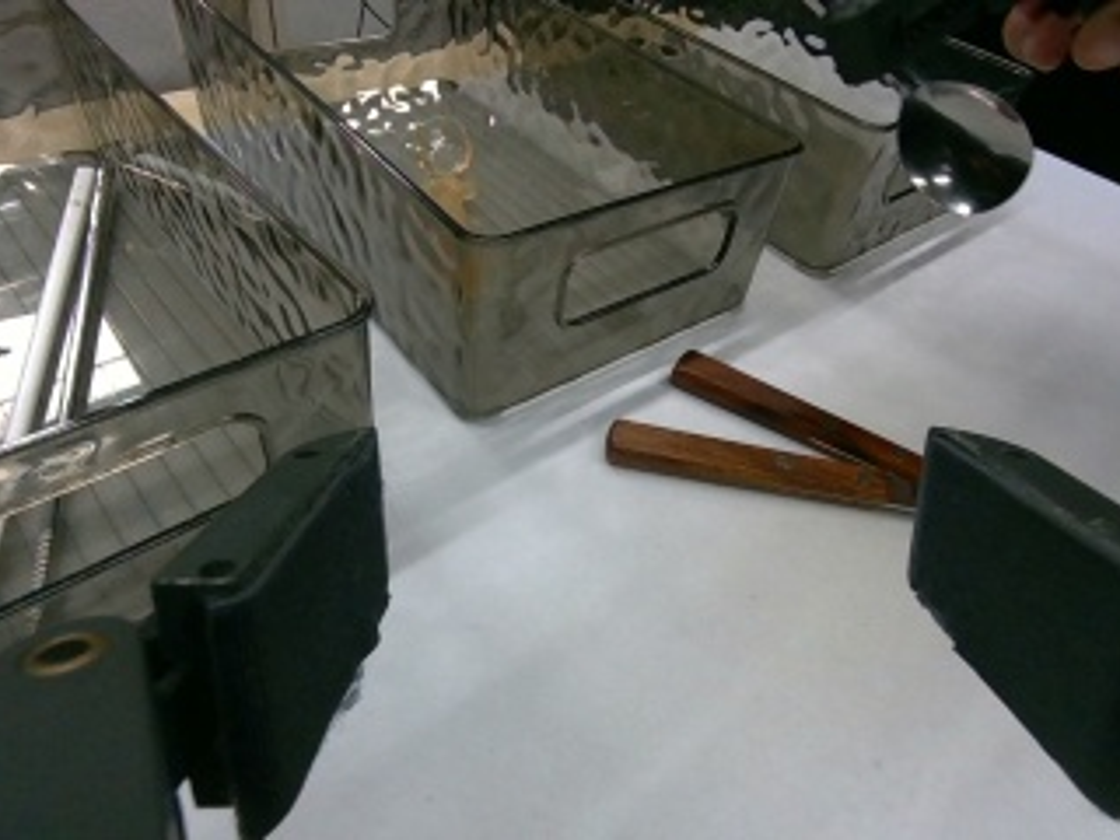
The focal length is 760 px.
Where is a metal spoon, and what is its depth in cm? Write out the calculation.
Position in the image: (964, 141)
Endpoints: (954, 82), (975, 210)
Size in pixels = sqrt((975 - 954)**2 + (210 - 82)**2) = 130 px
Physical size ~ 4.1 cm
Depth = focal length * physical size / size in pixels = 760 * 4.1 / 130 = 24.0 cm
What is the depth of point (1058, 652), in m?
0.076
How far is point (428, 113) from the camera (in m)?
0.431
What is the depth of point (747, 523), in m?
0.256
